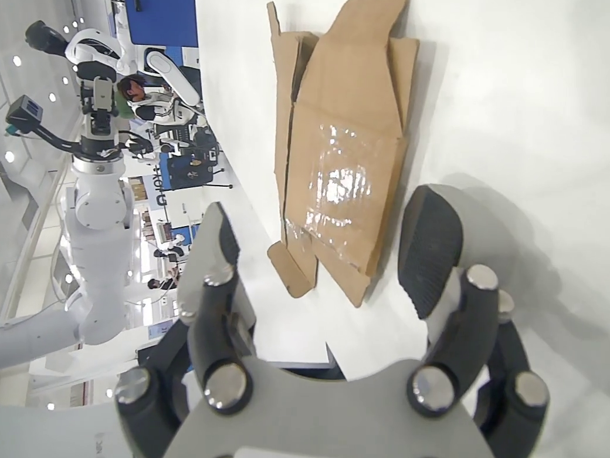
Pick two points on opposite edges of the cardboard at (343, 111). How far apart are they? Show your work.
True size: about 16.4 cm
Edge pixels: (343, 7), (343, 292)
Size in the image = 292 - 7 = 285 px
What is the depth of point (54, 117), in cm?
507.5
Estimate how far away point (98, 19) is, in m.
4.899
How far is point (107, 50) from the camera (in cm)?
181.0
